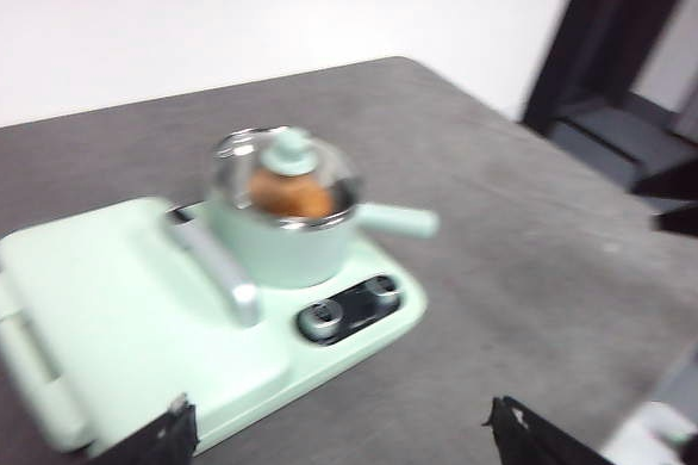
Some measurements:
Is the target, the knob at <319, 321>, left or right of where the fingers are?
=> left
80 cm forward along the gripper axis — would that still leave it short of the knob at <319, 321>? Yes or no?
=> no
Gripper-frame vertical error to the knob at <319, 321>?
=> down: 13.6 cm
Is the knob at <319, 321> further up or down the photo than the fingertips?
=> up
